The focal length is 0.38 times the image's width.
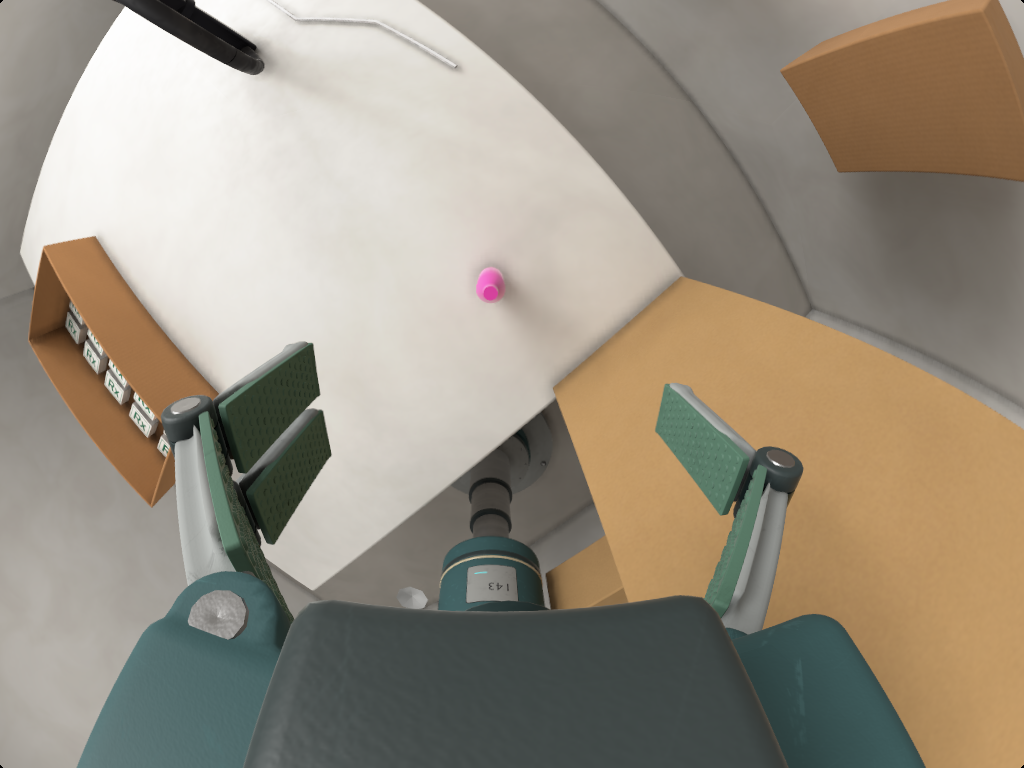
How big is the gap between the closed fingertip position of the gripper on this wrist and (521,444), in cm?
141.2

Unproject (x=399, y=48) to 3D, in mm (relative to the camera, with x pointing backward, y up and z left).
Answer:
(-546, 681, 228)

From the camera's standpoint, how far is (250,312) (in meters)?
0.74

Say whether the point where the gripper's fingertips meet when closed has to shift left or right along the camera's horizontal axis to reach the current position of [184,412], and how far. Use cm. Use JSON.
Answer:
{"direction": "left", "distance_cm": 9.1}

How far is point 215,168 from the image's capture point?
1.962ft

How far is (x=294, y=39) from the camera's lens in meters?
0.50

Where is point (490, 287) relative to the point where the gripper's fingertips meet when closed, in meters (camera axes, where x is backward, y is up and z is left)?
(-0.386, 0.154, 0.023)

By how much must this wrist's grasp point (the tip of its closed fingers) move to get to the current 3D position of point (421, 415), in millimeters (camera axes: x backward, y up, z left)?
(-679, -61, 196)

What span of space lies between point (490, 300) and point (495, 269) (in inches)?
6.32

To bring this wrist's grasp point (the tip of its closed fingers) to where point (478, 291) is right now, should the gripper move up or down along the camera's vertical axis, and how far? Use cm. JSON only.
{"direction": "up", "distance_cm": 15.8}

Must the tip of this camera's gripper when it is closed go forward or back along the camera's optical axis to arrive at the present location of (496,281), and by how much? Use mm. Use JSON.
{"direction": "forward", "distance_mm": 418}

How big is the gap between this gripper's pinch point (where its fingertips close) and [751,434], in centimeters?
33.2

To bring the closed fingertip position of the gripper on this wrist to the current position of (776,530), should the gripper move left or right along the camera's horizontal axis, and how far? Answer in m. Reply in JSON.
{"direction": "right", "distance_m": 0.086}

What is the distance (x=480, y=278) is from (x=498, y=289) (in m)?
0.04

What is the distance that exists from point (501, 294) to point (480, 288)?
0.04 meters

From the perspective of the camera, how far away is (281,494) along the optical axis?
0.420 feet

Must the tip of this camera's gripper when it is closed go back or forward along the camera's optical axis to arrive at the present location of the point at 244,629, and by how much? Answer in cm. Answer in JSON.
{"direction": "back", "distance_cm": 14.0}

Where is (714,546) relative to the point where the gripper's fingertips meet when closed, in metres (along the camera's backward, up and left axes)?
(-0.130, -0.143, -0.200)

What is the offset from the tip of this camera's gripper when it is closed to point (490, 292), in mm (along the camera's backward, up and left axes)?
(-389, 147, 23)

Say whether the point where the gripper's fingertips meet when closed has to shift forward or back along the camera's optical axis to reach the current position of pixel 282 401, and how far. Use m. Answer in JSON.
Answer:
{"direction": "back", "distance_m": 0.044}
